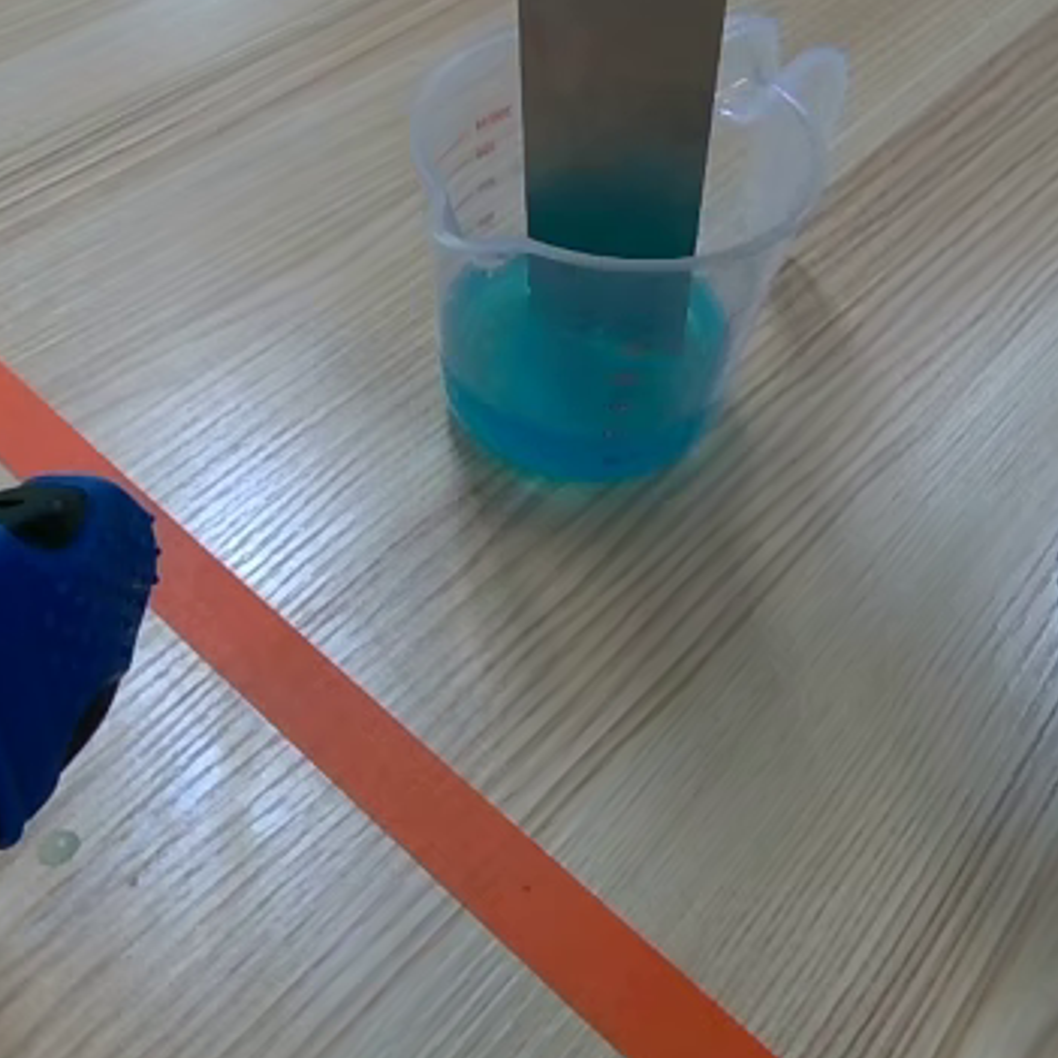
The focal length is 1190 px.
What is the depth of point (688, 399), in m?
0.29
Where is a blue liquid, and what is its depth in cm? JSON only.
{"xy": [577, 399], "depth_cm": 28.4}
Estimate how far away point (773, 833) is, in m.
0.25
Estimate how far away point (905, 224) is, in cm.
38.9
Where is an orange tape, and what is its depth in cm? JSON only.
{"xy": [649, 1011], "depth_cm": 22.8}
